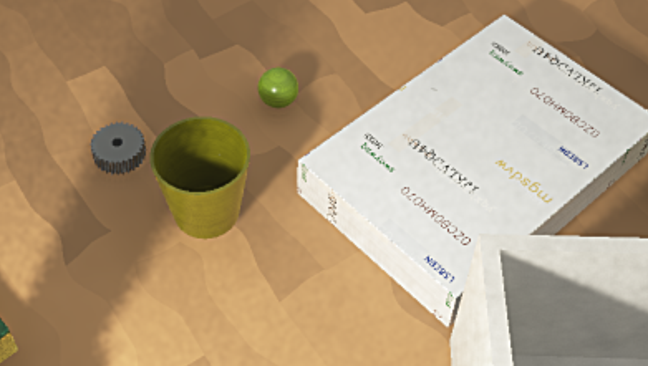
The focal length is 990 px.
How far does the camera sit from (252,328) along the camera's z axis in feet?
2.898

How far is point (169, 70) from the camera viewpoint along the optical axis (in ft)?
3.506

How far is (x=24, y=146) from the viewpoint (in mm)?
1000

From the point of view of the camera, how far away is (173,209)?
907 millimetres

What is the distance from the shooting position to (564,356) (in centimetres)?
87.4

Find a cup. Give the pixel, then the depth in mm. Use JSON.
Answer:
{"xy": [201, 168], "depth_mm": 954}
